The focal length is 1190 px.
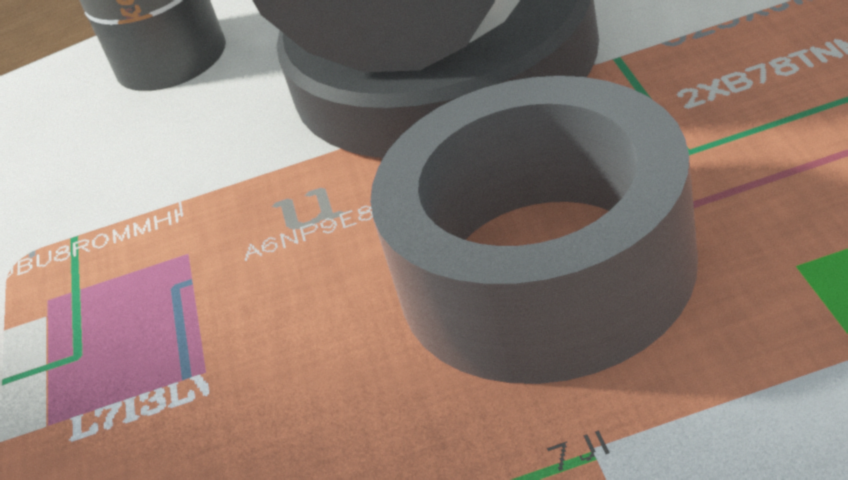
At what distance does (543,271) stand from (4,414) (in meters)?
0.215

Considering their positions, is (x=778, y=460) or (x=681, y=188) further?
(x=681, y=188)

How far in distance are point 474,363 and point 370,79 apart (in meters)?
0.148

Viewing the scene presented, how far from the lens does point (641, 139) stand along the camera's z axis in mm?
410

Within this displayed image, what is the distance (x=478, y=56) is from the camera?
49.3 centimetres

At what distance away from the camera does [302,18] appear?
483mm

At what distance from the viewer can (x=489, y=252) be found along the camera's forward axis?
0.384m

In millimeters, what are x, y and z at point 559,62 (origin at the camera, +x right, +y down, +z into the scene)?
(56, -74, 497)

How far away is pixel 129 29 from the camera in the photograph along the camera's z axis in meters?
0.575

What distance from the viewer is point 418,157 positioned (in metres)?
0.430

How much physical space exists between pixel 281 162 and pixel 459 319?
0.551ft

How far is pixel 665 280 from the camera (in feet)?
1.294

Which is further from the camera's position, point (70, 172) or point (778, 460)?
point (70, 172)

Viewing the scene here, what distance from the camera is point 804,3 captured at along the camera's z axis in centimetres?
53.3

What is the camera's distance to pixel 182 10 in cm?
57.9

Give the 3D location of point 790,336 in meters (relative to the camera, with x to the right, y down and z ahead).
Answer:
(0.121, 0.032, 0.395)

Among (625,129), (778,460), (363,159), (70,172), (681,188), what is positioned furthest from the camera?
(70,172)

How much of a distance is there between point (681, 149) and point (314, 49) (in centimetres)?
16.7

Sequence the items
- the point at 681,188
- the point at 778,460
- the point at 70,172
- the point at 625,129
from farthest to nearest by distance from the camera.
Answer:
1. the point at 70,172
2. the point at 625,129
3. the point at 681,188
4. the point at 778,460

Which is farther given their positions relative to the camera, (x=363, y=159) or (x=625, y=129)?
(x=363, y=159)

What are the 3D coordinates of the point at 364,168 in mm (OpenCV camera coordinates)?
(-26, -31, 512)

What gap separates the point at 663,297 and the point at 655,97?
13.5 cm

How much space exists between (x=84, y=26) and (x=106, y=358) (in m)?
2.265
